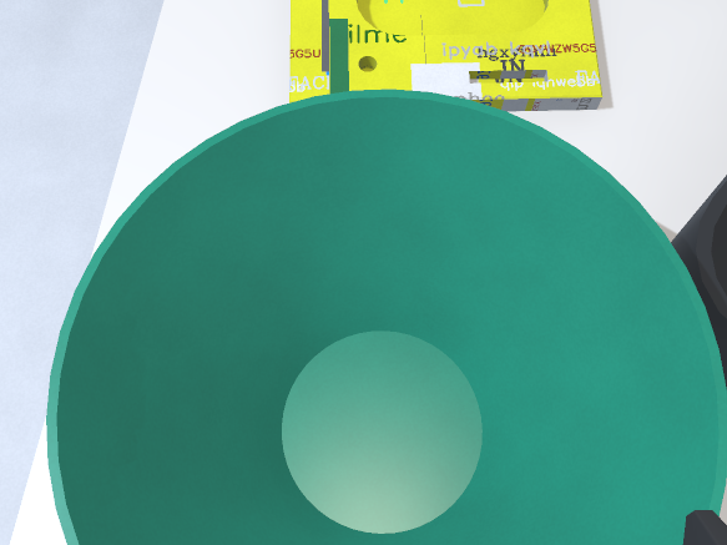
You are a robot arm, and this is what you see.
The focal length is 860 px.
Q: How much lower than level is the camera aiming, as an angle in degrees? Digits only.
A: 71
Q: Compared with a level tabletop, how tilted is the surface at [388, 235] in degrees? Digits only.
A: 54
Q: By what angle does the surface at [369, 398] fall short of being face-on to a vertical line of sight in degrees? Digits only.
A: 0
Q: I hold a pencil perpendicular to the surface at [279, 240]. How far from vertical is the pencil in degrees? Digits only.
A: 55
